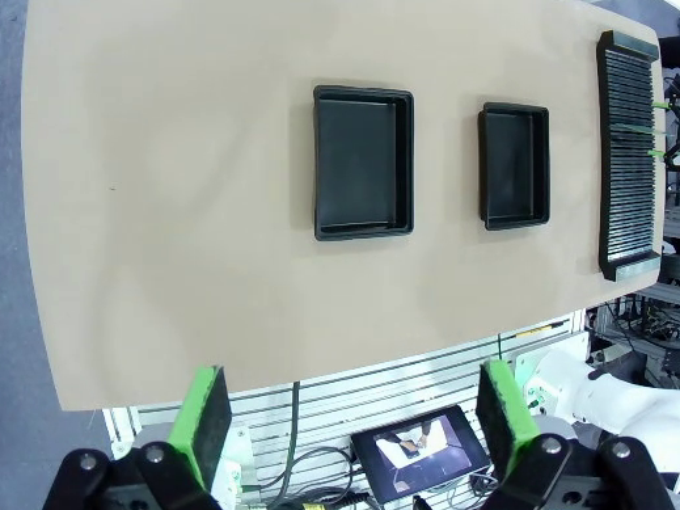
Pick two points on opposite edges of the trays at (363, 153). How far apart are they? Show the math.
Real size ≈ 19.0 cm
Opposite edges: (363, 88), (363, 237)
Size in the image = 237 − 88 = 149 px
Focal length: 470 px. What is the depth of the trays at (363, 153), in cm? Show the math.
Distance = focal length × real size ÷ size in the image = 470 × 19.0 ÷ 149 = 59.9 cm
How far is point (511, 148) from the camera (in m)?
0.72
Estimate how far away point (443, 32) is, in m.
0.64
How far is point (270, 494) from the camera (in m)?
0.76
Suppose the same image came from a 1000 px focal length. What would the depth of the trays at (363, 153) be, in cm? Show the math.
Distance = focal length × real size ÷ size in the image = 1000 × 19.0 ÷ 149 = 127.5 cm
